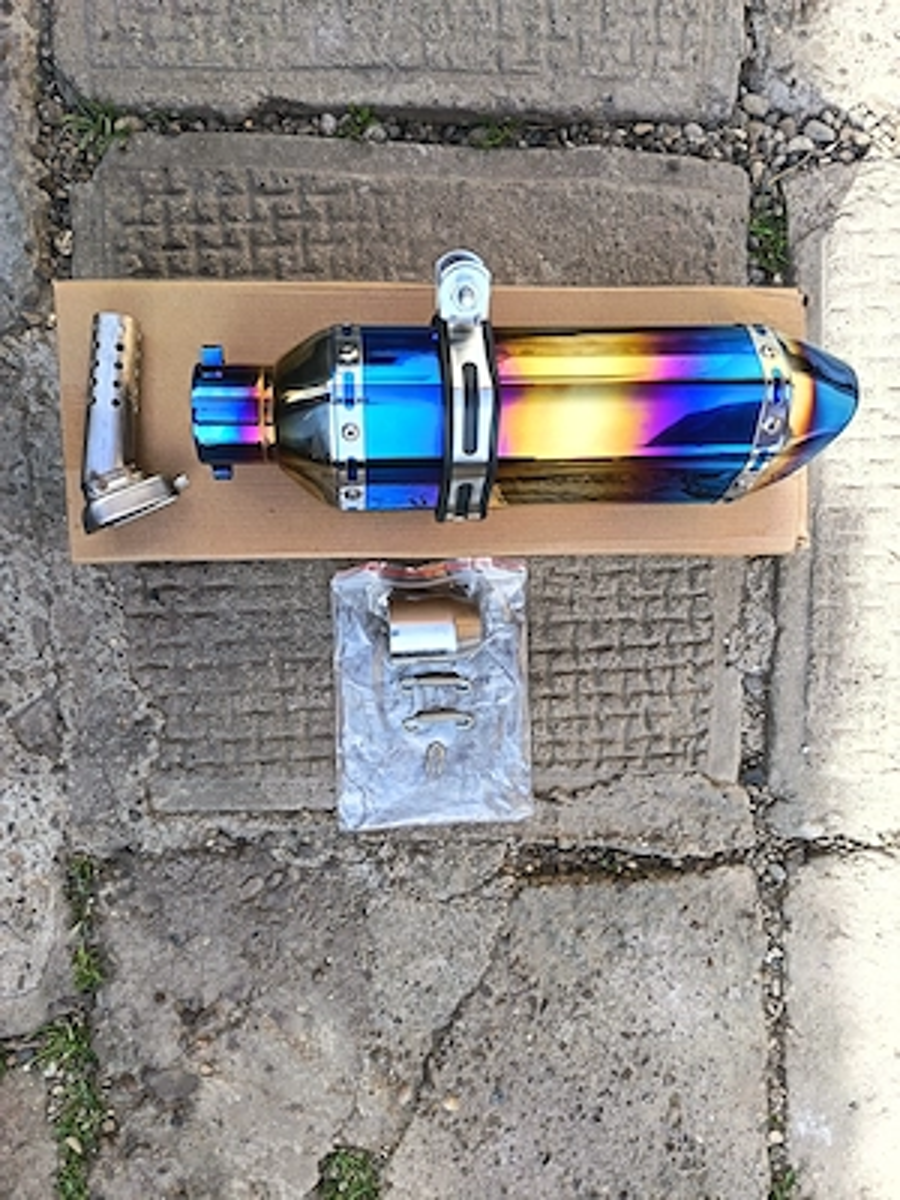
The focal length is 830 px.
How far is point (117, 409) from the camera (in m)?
0.446
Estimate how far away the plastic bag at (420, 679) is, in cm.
60.9
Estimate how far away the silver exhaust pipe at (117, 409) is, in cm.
47.4
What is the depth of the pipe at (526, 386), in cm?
46.9
